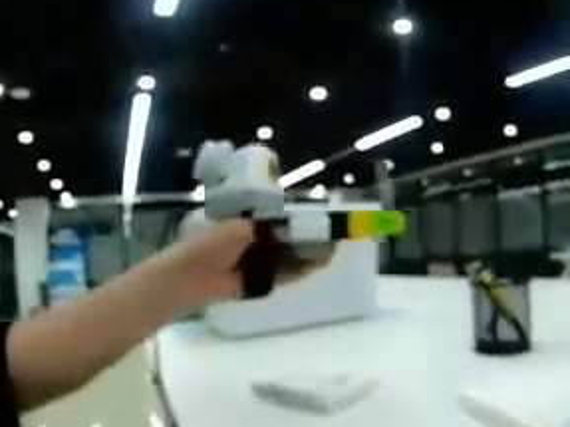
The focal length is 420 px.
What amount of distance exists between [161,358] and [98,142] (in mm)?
5430

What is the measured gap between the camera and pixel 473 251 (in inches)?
204.61

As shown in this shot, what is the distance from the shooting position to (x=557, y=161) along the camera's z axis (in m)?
4.678

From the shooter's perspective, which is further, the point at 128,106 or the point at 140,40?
the point at 128,106

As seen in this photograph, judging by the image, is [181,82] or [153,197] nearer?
[181,82]

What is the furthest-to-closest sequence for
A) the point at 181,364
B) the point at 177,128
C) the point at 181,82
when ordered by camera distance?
the point at 177,128
the point at 181,82
the point at 181,364

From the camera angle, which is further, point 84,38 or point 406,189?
point 406,189

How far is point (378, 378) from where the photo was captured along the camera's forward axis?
446mm

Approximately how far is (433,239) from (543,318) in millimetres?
5275

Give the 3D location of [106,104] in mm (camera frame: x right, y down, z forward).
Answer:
(-2099, -1262, 4449)

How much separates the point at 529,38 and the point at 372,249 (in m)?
3.583

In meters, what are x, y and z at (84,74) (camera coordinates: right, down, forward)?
(-2.052, -1.386, 3.713)

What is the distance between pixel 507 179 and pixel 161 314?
5556mm

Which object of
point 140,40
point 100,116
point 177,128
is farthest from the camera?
point 177,128

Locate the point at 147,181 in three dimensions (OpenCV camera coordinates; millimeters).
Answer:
(-2155, -518, 6346)

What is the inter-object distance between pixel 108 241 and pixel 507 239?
5909 mm

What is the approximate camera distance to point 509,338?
44.4 centimetres

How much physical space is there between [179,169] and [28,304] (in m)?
3.338

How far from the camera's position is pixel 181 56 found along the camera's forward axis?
3.739 meters

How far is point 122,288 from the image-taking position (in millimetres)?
376

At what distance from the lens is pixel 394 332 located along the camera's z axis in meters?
0.695

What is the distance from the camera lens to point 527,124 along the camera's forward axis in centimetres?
492.0

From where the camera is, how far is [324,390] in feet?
1.273
